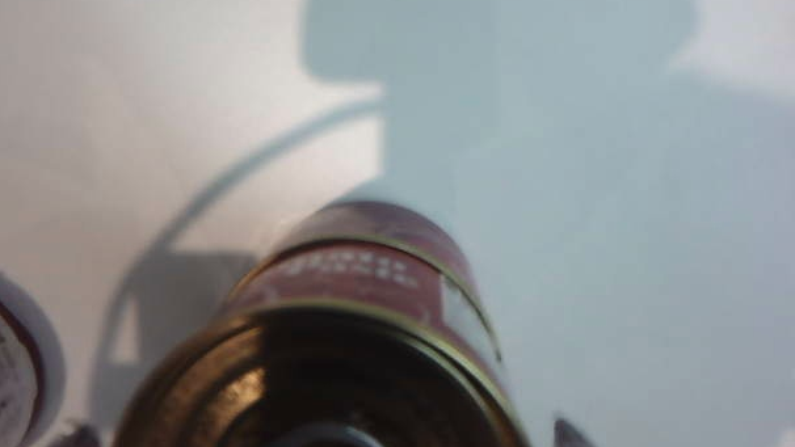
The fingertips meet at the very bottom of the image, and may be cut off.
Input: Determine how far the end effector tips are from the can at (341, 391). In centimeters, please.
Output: 2.6 centimeters
